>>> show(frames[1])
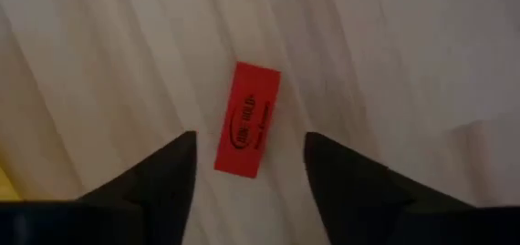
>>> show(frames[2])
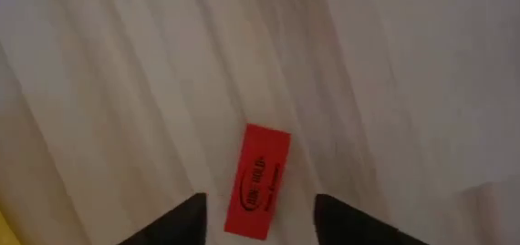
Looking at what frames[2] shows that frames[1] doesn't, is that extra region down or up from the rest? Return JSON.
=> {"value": "up"}
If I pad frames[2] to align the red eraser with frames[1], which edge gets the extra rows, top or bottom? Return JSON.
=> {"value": "bottom"}
